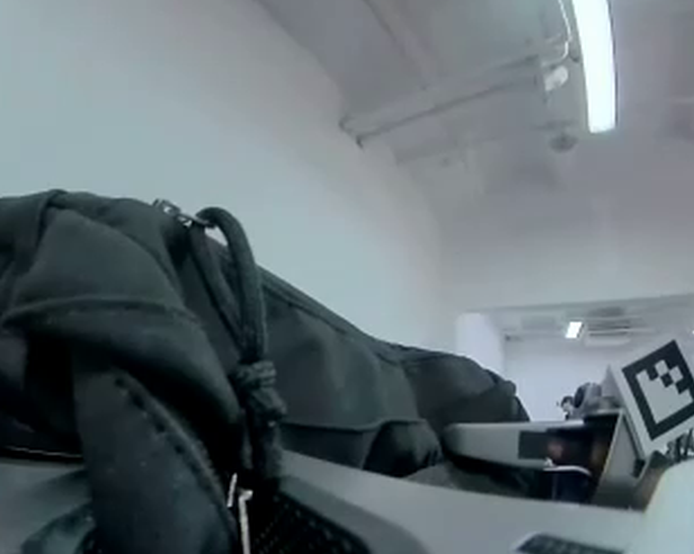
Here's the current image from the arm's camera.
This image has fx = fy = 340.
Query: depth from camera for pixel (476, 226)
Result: Approx. 132.2 in.
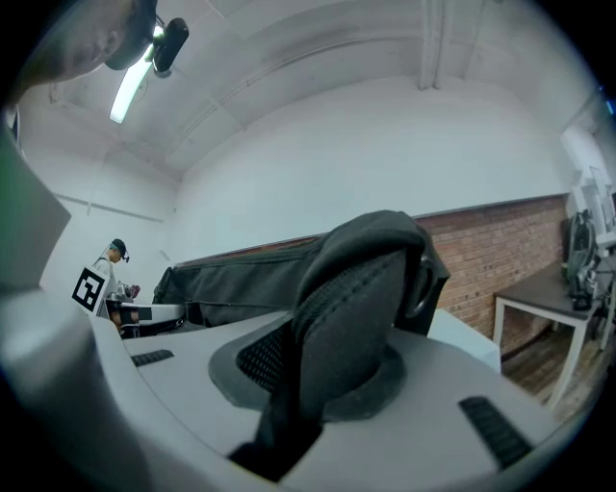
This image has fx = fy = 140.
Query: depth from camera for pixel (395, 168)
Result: Approx. 34.6 in.
